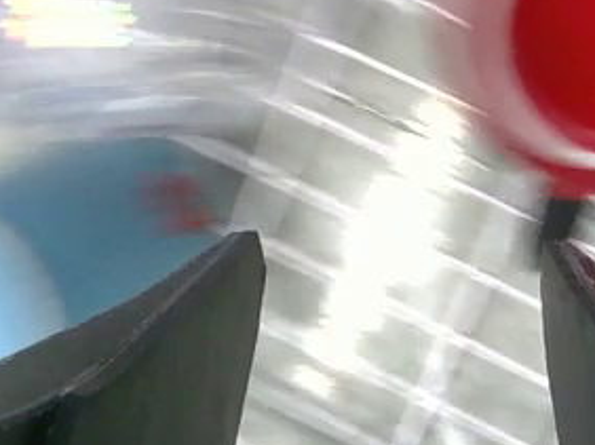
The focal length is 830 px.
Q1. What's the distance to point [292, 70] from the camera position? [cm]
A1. 34.5 cm.

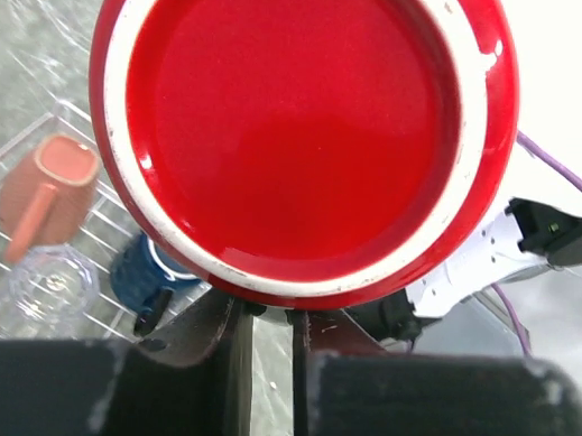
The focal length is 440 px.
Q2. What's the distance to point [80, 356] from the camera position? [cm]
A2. 3.4 cm.

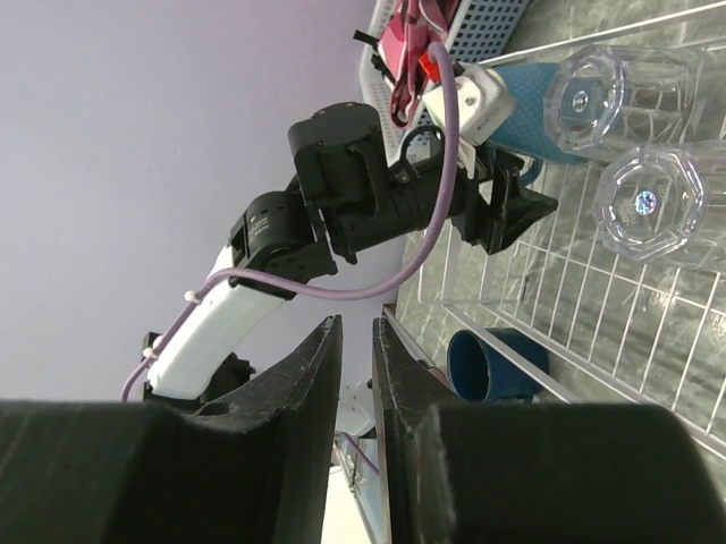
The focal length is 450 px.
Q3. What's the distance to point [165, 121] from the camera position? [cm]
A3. 72.1 cm.

